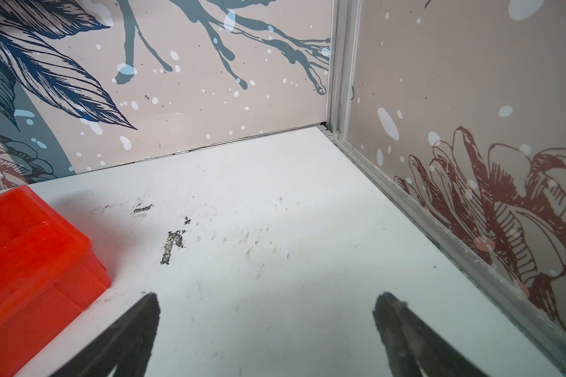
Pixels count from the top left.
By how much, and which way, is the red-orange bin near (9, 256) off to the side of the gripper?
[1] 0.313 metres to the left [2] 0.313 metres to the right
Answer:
1
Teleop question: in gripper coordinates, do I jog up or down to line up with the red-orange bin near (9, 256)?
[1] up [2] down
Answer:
2
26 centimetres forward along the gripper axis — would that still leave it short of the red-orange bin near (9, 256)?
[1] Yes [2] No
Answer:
2
